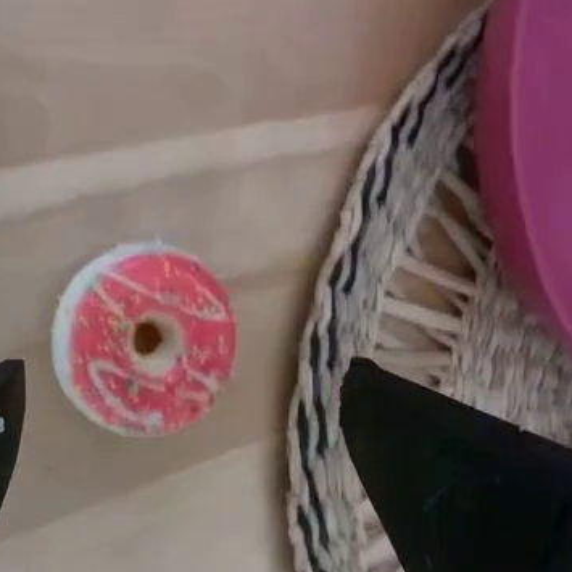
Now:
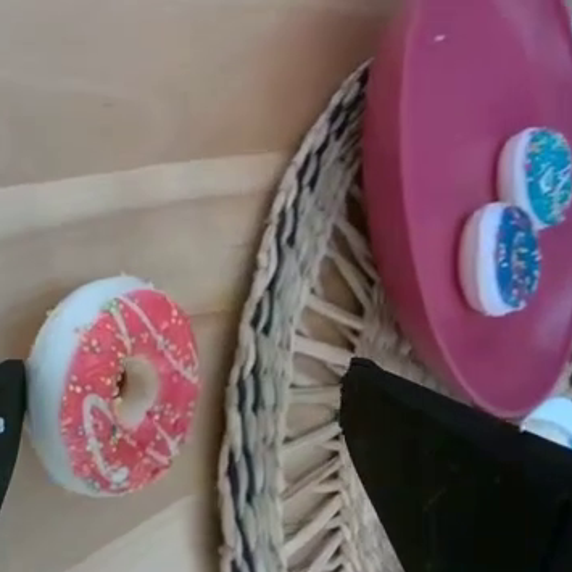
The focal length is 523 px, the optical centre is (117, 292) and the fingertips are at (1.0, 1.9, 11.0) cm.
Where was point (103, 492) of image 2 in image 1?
[140, 434]
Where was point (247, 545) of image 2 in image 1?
[315, 493]
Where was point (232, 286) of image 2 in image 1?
[314, 243]
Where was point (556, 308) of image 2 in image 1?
out of view
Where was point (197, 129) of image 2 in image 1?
[276, 90]
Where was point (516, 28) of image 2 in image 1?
out of view
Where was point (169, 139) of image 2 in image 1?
[247, 102]
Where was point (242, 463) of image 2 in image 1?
[313, 417]
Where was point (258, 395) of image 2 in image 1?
[335, 353]
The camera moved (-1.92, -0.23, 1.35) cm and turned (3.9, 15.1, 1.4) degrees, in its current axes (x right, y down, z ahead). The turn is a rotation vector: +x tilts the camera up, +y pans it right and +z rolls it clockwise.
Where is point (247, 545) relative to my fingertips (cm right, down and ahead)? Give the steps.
In image 1: (315, 493)
Lens distortion: small
With the camera's turn undone = (315, 493) rotated by (-3.9, -15.1, -1.4) degrees = (177, 518)
Disparity in x = 177 - 247 = -70 px
Pixels from centre = 177 - 117 = 60 px
Depth = (focal length · move right - pixels from centre · move ahead) / disparity = (523 · (-1.92) - 60 · 1.35) / (-70) = (-1004.16 - 81) / (-70) = -1085.16 / (-70) = 15.5 cm
Right of the camera = (x - centre x) · depth / focal length = (247 - 117) · 15.5 / 523 = 3.9 cm
Down from the camera = (y - centre y) · depth / focal length = (545 - 292) · 15.5 / 523 = 7.5 cm
Offset = (right, down, depth) - fingertips = (3.9, 7.5, 15.5) - (1.0, 1.9, 11.0) = (2.9, 5.6, 4.5) cm
Would closing now pinch that exact spot? no
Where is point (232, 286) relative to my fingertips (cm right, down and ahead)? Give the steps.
In image 1: (314, 243)
Lens distortion: small
With the camera's turn undone = (314, 243) rotated by (-3.9, -15.1, -1.4) degrees = (166, 278)
Disparity in x = 166 - 232 = -66 px
Pixels from centre = 166 - 117 = 49 px
Depth = (focal length · move right - pixels from centre · move ahead) / disparity = (523 · (-1.92) - 49 · 1.35) / (-66) = (-1004.16 - 66.15) / (-66) = -1070.31 / (-66) = 16.2 cm
Right of the camera = (x - centre x) · depth / focal length = (232 - 117) · 16.2 / 523 = 3.6 cm
Down from the camera = (y - centre y) · depth / focal length = (286 - 292) · 16.2 / 523 = -0.2 cm
Offset = (right, down, depth) - fingertips = (3.6, -0.2, 16.2) - (1.0, 1.9, 11.0) = (2.6, -2.1, 5.2) cm
Would closing now pinch that exact spot? no
